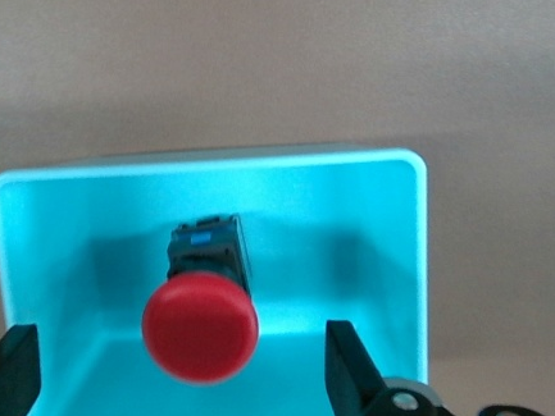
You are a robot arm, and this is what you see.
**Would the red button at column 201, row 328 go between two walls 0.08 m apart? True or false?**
True

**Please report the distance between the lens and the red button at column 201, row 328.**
Roughly 6.2 in

